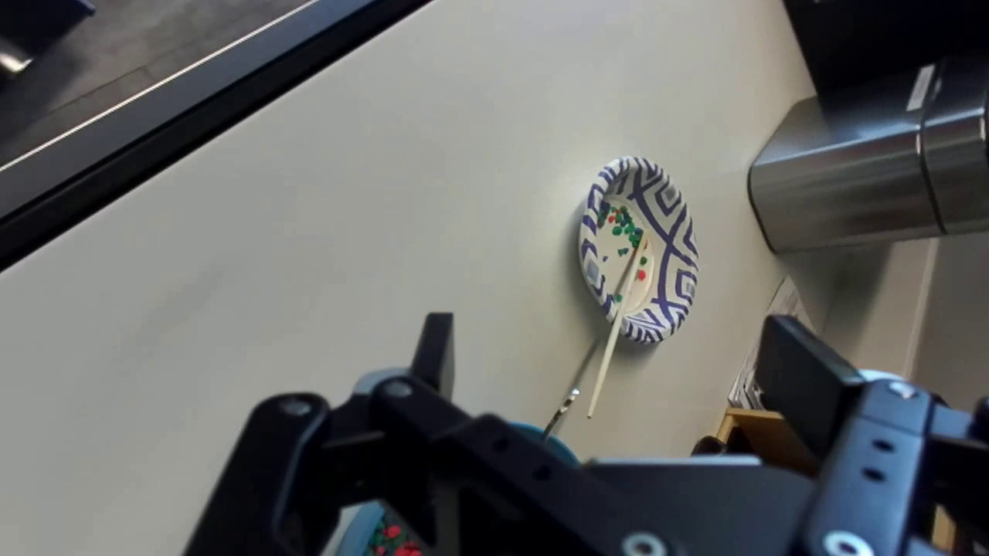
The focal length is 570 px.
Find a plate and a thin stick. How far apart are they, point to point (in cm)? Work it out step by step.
Plate: pixel (637, 211), depth ≈ 49.6 cm
Thin stick: pixel (630, 272), depth ≈ 48.1 cm
Offset in the image plane ≈ 5.5 cm
Depth offset = 49.6 - 48.1 = 1.5 cm
Distance = sqrt(offset in the image plane^2 + depth offset^2) = sqrt(5.5^2 + 1.5^2) = 5.7 cm
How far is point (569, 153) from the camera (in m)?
0.453
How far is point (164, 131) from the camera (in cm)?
31.9
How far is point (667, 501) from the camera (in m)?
0.087
